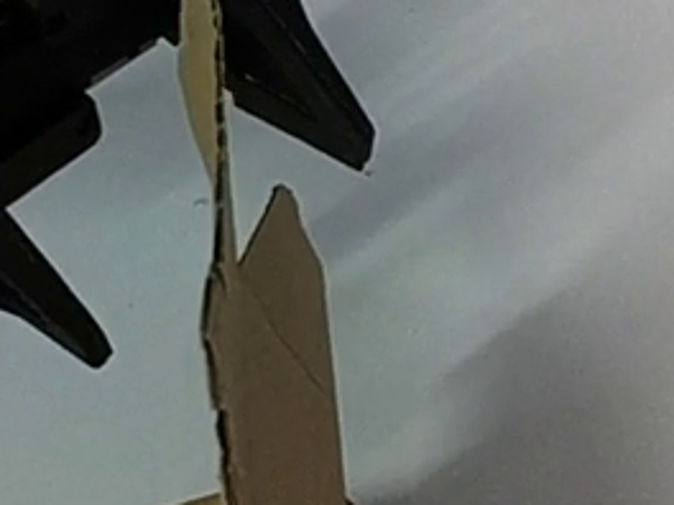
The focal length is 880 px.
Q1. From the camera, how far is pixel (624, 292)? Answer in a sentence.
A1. The camera is 34.1 cm from pixel (624, 292).

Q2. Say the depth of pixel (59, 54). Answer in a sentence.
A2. I'd say 23.4 cm.

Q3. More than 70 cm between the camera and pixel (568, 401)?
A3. no

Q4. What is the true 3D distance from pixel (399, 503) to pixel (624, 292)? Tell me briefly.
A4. 12.2 cm or so.

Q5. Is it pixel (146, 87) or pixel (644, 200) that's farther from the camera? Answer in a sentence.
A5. I'd go with pixel (146, 87).

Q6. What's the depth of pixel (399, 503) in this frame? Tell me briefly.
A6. Approximately 31.4 cm.

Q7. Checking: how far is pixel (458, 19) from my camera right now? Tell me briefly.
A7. 47.4 cm, roughly.

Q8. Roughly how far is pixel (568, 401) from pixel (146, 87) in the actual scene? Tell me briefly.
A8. Straight line: 32.5 cm.

